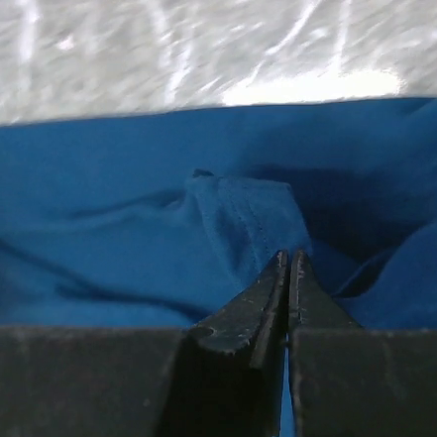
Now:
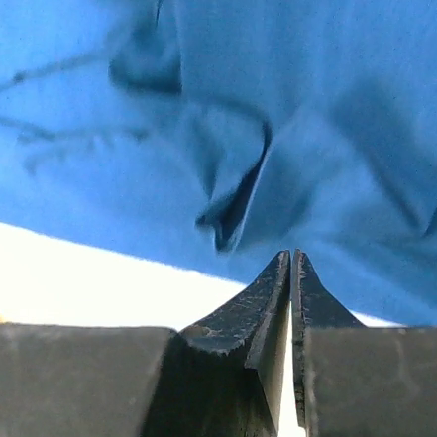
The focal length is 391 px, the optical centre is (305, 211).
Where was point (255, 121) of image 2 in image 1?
hidden
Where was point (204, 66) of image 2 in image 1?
hidden
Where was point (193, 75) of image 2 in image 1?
hidden
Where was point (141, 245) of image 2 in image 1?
hidden
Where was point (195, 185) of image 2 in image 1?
hidden
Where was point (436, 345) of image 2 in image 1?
on the gripper
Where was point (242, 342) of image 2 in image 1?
on the gripper
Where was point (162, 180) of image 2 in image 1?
hidden
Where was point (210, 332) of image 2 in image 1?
on the gripper
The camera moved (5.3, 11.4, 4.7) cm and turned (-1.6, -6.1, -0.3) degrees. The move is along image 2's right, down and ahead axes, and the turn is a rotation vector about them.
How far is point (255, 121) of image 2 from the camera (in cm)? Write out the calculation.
Same point in image 1: hidden, so can't triangulate
Depth by eye ≈ 19.2 cm
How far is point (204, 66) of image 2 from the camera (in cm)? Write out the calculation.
Same point in image 1: hidden, so can't triangulate
Depth by eye ≈ 19.2 cm
